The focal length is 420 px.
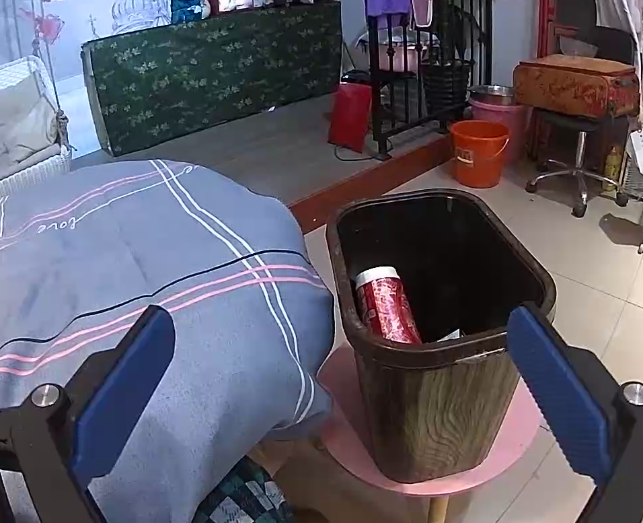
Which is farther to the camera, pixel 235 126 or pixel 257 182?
pixel 235 126

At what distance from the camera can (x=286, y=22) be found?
2.609 metres

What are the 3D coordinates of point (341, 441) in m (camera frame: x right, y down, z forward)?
(0.026, 0.269, 0.576)

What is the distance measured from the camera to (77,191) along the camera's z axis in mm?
590

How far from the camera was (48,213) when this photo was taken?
544 mm

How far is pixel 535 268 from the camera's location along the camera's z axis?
1.290ft

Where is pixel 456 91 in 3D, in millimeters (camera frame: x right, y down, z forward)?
(761, -940, 2099)

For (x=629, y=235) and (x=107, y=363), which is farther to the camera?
(x=629, y=235)

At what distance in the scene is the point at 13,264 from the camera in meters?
0.433

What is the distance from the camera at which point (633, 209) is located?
1.502 m

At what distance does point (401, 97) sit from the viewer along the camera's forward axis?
197.4cm

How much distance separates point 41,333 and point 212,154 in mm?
1943

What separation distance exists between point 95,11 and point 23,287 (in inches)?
105.46

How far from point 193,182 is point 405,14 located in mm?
1497

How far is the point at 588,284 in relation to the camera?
118.9 centimetres

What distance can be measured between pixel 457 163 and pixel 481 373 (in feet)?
5.493

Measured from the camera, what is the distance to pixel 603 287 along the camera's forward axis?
1.163m

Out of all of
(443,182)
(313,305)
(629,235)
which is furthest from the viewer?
(443,182)

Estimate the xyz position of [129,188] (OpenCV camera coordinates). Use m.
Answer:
(-0.296, -0.103, 0.580)

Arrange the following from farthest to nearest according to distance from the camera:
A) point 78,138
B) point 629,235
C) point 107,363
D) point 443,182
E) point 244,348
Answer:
1. point 78,138
2. point 443,182
3. point 629,235
4. point 244,348
5. point 107,363

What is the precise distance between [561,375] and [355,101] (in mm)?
1964

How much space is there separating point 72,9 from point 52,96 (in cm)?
114.0

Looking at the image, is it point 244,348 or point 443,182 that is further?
point 443,182
